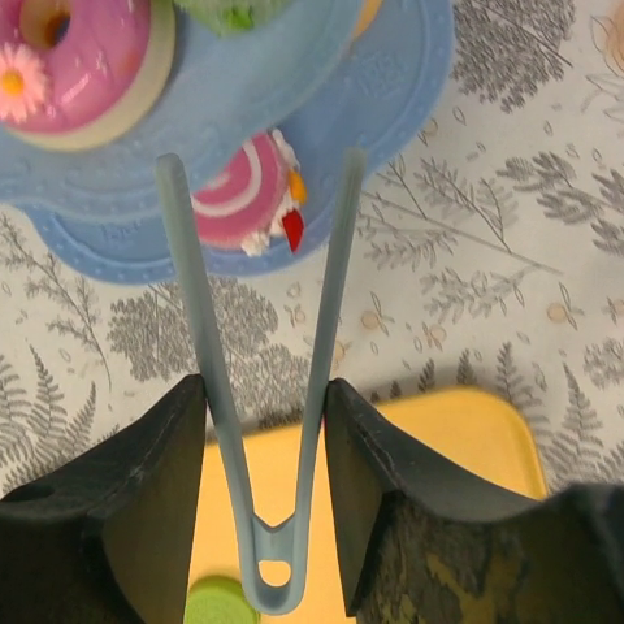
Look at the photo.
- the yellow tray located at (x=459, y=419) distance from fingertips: 6.4 inches
